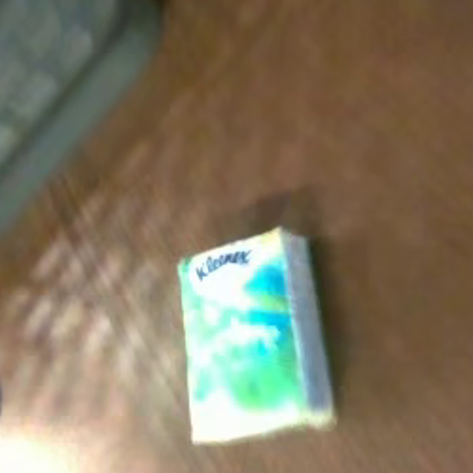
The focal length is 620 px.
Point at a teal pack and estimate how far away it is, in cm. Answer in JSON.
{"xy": [260, 390], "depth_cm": 22.6}
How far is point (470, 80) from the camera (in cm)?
25.6
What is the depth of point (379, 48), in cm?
28.6
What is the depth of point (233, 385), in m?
0.232
